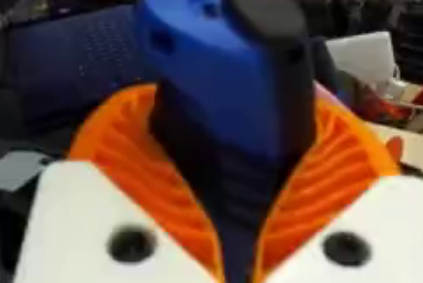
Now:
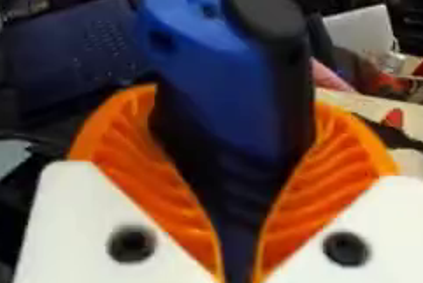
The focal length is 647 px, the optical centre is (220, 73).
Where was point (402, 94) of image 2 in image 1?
[401, 121]
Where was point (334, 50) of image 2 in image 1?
[335, 72]
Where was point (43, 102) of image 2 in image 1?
[45, 109]
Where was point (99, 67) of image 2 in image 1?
[102, 77]
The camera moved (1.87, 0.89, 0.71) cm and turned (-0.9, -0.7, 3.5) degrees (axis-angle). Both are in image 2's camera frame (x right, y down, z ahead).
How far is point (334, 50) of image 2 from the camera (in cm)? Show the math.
Match in image 1: (335, 72)
Lens distortion: small
Without the rotation = (335, 72) rotated by (0.9, 0.7, -3.5) degrees = (343, 55)
Shift in x = 343 - 334 = 9 px, too small to triangulate
Depth by eye: about 115.2 cm
